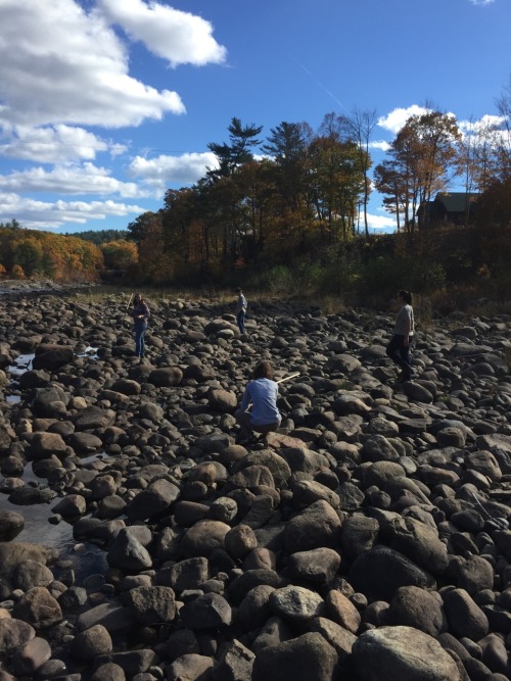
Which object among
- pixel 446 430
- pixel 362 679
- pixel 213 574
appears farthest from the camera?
pixel 446 430

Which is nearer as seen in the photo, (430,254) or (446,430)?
(446,430)

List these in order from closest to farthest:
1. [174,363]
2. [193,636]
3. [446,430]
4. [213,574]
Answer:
1. [193,636]
2. [213,574]
3. [446,430]
4. [174,363]

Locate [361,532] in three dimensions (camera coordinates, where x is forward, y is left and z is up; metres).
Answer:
(4.50, -0.87, -1.58)

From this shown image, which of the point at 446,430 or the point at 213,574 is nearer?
the point at 213,574

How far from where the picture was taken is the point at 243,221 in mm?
48969

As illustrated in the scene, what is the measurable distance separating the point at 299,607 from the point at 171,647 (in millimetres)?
909

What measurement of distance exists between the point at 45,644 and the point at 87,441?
401 centimetres

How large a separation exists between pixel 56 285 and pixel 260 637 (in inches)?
3008

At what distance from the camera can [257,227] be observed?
166 ft

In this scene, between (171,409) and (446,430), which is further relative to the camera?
(171,409)

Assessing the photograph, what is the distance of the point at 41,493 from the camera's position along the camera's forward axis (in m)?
6.11

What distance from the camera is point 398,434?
752 centimetres

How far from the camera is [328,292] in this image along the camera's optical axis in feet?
88.2

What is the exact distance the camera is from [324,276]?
90.1 ft

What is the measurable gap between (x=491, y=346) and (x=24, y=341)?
12610mm

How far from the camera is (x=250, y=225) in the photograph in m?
51.0

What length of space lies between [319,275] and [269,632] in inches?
1014

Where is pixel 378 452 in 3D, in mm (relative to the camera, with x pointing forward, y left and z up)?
(6562, -1479, -1351)

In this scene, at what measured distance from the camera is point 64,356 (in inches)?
474

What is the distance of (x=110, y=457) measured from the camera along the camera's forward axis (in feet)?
23.9

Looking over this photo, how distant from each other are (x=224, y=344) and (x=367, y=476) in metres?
9.67

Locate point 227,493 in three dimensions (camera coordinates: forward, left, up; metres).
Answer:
(5.48, 0.28, -1.54)
